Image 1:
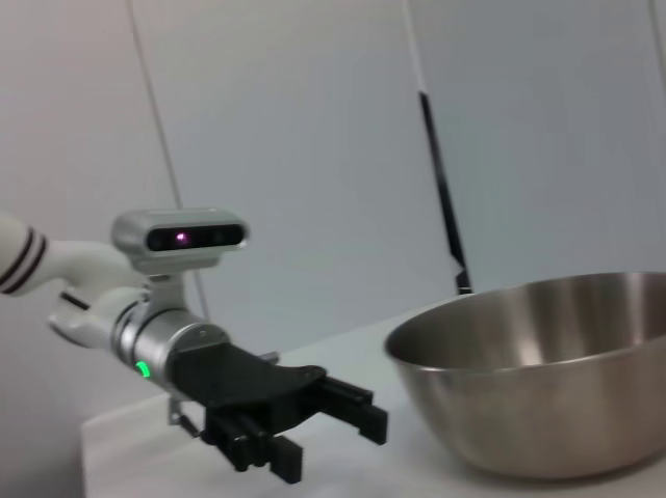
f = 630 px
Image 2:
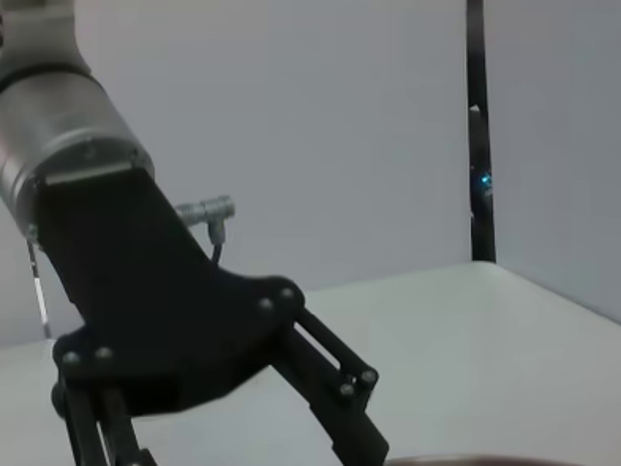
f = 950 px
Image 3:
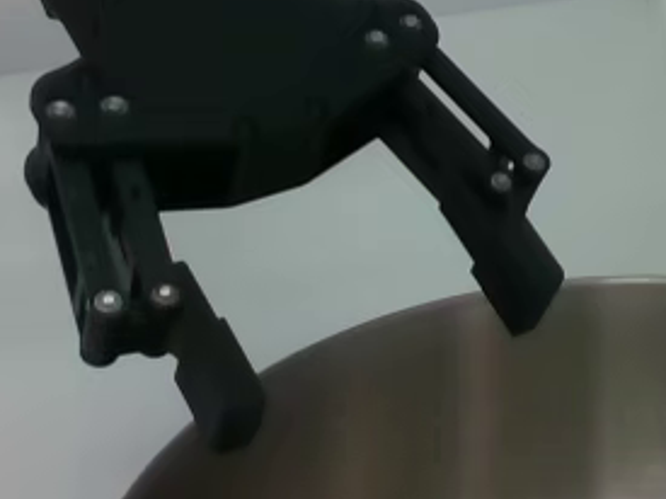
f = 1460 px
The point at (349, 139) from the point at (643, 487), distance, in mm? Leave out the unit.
125

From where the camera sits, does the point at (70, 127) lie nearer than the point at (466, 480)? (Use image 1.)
No

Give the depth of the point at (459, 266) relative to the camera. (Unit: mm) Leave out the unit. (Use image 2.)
911

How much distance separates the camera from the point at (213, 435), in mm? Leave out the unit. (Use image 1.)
371

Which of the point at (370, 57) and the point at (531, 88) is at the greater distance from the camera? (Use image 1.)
point at (370, 57)

